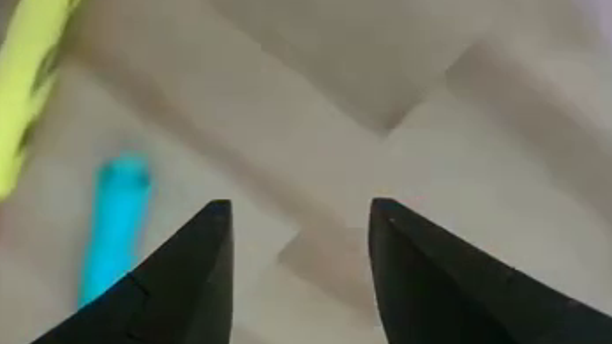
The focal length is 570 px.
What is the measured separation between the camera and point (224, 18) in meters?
0.171

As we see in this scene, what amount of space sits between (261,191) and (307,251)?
2.8 cm

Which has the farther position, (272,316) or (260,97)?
(272,316)

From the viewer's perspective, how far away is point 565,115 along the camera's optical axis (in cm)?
18.4

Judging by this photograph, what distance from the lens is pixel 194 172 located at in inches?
7.53

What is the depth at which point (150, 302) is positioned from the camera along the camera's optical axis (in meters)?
0.066

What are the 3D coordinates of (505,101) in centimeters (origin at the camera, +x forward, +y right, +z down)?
(18.2, 6.1, -2.2)

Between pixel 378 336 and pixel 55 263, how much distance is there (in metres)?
0.121

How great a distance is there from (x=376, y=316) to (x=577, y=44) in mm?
113

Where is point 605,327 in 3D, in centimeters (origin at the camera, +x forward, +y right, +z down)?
(6.7, 3.3, 1.7)

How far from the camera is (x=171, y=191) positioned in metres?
0.194

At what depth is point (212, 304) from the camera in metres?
0.076

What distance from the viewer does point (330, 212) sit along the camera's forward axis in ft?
0.648

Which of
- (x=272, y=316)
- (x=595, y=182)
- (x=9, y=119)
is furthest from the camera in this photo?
(x=272, y=316)

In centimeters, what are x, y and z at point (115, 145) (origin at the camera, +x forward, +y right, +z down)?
(18.7, -6.4, -0.9)

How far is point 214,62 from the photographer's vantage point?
0.176m

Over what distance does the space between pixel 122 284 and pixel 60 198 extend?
13.9 cm

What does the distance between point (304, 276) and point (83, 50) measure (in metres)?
0.108

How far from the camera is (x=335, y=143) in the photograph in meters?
0.188

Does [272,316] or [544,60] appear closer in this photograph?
[544,60]

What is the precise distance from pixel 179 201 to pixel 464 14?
110mm

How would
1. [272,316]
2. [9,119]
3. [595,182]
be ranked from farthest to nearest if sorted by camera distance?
[272,316] > [595,182] > [9,119]

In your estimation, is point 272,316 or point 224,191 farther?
point 272,316
